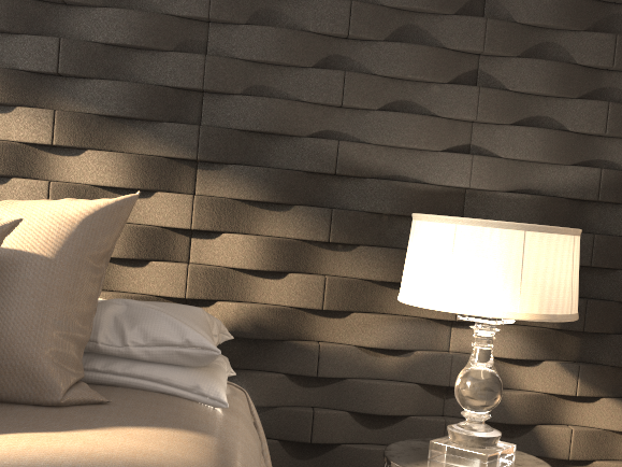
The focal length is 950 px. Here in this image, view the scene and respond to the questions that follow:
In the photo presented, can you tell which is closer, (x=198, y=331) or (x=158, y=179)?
(x=198, y=331)

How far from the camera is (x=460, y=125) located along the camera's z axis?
2.82 meters

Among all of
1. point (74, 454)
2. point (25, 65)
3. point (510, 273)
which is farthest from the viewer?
point (25, 65)

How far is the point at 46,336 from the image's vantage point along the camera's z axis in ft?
6.65

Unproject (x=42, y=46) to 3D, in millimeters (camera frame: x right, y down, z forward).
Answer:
(-742, -515, 2694)

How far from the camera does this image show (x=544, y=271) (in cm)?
222

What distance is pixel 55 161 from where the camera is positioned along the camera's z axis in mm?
2745

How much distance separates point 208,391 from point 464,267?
2.25 ft

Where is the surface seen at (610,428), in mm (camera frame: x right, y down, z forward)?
(926, 602, 2855)

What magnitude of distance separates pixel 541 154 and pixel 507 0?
465 millimetres

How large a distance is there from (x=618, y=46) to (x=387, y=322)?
1071mm

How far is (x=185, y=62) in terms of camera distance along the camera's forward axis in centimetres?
272

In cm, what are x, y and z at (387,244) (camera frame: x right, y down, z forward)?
(23, 3, 281)

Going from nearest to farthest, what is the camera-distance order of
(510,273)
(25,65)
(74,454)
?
1. (74,454)
2. (510,273)
3. (25,65)

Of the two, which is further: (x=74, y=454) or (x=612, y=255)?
(x=612, y=255)

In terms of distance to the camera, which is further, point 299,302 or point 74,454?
point 299,302

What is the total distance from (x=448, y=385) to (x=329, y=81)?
96 centimetres

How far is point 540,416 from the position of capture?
284 cm

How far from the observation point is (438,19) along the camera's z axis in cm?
279

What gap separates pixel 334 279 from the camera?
277 cm

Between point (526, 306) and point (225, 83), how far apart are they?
1.10 meters

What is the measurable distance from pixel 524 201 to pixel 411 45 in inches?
22.3

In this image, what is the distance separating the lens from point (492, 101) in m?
2.79
